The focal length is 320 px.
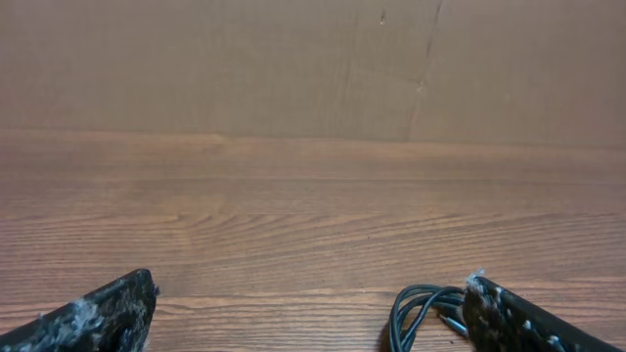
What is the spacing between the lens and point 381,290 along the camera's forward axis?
31.4 cm

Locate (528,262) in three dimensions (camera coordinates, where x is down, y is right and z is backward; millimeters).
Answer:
(100, 252, -369)

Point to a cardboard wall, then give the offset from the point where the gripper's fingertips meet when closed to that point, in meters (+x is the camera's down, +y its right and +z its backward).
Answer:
(313, 59), offset (-0.243, 0.000, -0.467)

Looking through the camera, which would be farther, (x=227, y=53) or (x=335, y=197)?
(x=227, y=53)

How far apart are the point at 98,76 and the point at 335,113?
41.4 cm

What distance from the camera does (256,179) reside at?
0.473m

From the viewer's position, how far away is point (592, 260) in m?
0.383

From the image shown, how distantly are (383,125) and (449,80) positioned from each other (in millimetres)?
151

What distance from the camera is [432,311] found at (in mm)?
297

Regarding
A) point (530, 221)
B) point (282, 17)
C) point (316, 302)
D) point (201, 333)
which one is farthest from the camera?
point (282, 17)

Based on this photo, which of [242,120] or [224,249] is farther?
[242,120]

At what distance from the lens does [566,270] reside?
0.363 meters

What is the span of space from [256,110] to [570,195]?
55.9 centimetres

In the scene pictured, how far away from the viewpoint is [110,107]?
55.2 centimetres

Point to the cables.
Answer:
(422, 312)

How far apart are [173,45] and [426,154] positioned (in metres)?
0.492

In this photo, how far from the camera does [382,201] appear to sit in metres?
0.451

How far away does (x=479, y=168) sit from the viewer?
579 mm

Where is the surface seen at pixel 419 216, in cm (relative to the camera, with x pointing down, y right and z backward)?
(5.4, 14.2, -42.8)
